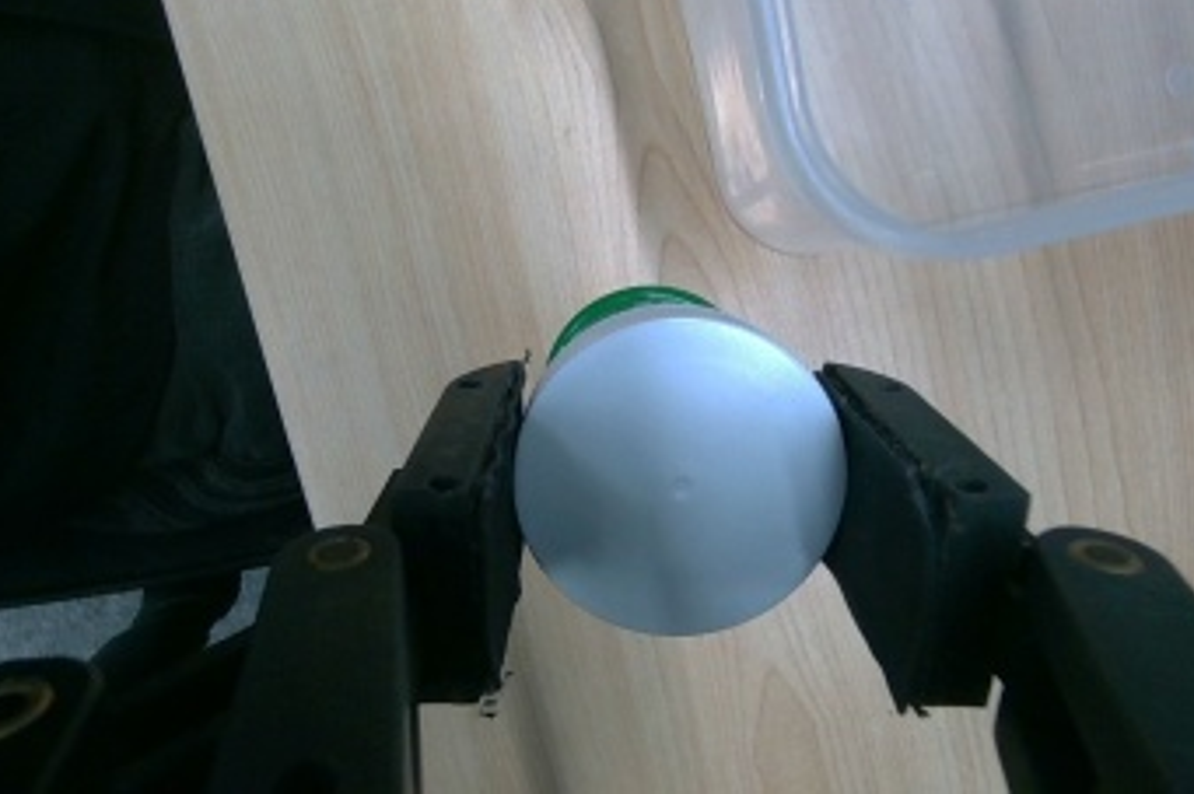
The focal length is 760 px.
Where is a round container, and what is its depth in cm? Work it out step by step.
Position in the image: (681, 477)
Edge pixels: (532, 399), (824, 545)
Size in pixels = sqrt((824 - 532)^2 + (545 - 399)^2) = 326 px
Physical size: about 3.9 cm
Distance from the camera = focal length * physical size / size in pixels = 760 * 3.9 / 326 = 9.1 cm
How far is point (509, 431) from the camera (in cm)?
9.0
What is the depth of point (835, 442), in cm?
9.0
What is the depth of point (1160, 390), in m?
0.247
